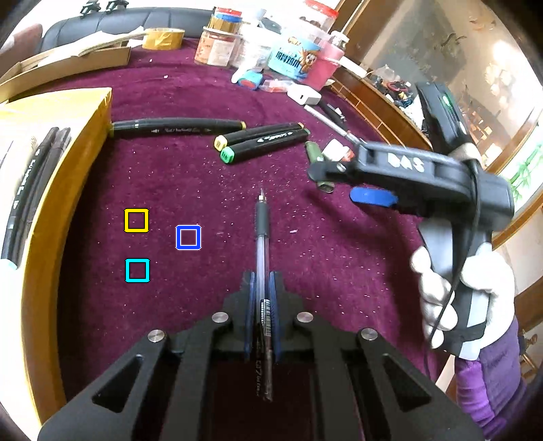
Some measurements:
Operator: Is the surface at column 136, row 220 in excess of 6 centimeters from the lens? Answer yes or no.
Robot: yes
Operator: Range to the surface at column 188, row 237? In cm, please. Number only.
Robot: 13.2
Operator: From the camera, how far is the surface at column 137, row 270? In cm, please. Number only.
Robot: 10.7
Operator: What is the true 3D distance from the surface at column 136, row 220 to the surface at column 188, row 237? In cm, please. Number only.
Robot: 3.8
